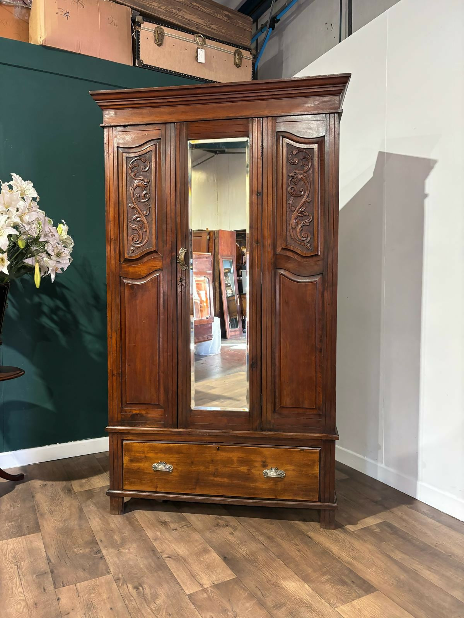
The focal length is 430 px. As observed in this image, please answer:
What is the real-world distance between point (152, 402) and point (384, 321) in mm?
1329

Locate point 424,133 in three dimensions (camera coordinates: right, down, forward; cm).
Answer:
(95, -87, 211)

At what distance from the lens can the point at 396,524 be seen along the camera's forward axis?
1954mm

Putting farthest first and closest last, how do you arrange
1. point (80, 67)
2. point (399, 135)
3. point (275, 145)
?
point (80, 67), point (399, 135), point (275, 145)

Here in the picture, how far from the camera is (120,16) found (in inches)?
105

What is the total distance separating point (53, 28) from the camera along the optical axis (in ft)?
8.25

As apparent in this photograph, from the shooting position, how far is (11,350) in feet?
8.45

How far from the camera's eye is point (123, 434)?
206 cm

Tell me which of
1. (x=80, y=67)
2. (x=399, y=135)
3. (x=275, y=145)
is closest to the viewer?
(x=275, y=145)

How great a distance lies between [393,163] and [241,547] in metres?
2.03

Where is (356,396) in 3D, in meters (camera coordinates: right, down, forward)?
(0.75, 0.53, 2.55)

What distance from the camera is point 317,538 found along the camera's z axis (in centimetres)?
185

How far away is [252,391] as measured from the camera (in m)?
1.99

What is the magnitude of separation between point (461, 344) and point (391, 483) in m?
0.88

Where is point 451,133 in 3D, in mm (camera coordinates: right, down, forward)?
(1026, -820, 1989)

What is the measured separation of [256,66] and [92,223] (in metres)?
2.00

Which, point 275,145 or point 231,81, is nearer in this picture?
point 275,145

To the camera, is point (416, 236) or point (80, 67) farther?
point (80, 67)

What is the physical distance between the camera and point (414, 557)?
1715mm

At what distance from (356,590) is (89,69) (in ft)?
10.1

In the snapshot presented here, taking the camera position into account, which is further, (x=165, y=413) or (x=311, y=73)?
(x=311, y=73)

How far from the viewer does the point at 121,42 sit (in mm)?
2717

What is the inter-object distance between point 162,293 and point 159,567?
3.76ft
